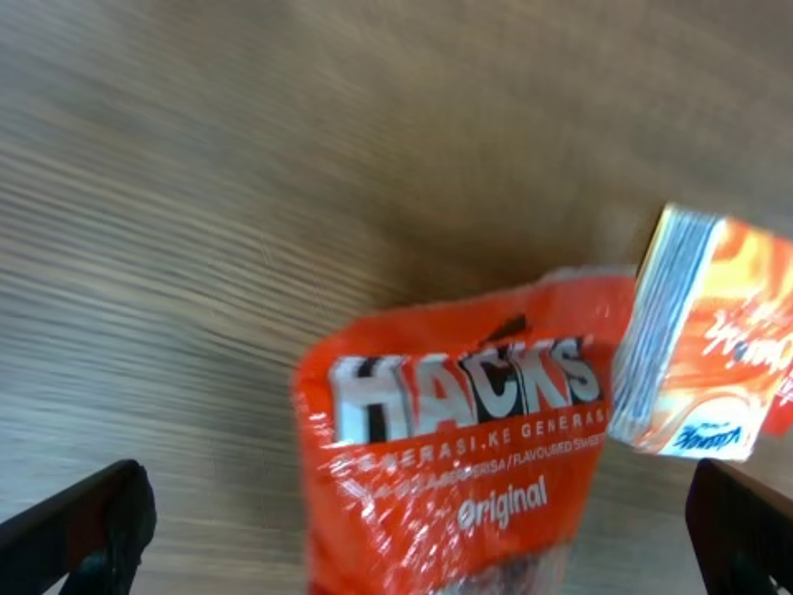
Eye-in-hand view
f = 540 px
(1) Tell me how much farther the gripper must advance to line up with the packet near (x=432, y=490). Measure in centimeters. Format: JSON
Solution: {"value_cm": 2}
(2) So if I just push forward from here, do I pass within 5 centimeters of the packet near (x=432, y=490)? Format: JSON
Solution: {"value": true}
